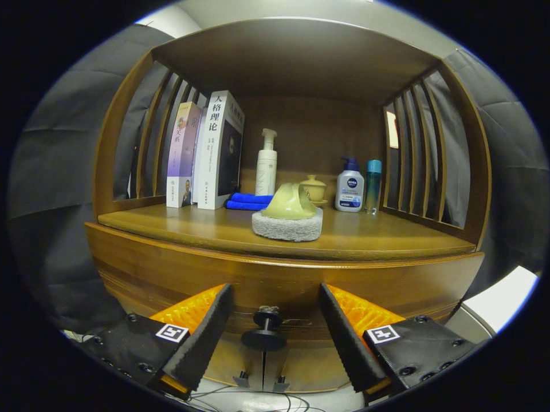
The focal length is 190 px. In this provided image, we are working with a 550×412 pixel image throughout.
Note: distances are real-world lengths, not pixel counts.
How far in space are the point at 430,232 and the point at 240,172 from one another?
1.515ft

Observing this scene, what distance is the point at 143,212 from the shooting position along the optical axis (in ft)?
0.831

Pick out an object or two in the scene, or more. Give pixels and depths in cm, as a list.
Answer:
- yellow-green handle [286,203]: 18.7 cm
- blue pump [350,186]: 38.3 cm
- countertop [369,237]: 19.3 cm
- drawer [283,280]: 13.5 cm
- tall white pump bottle [266,163]: 39.0 cm
- slim teal bottle [373,186]: 38.4 cm

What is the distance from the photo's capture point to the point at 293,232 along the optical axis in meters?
0.172

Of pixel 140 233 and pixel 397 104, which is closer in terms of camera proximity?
pixel 140 233

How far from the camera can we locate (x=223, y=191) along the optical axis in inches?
14.13

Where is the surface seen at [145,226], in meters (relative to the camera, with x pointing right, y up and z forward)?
(-0.150, -0.025, 0.177)

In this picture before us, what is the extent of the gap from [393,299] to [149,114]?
490 mm

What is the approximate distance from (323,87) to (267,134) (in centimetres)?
22.8

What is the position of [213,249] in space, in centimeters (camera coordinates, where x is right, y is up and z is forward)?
(-5.5, -4.4, 15.9)

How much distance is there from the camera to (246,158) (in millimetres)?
493

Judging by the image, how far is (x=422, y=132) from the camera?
250 millimetres

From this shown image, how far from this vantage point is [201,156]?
310mm

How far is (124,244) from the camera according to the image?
14.5 centimetres

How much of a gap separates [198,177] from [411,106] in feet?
1.627

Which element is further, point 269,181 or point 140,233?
point 269,181

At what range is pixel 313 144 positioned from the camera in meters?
0.473

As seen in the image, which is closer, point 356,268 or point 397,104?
point 356,268
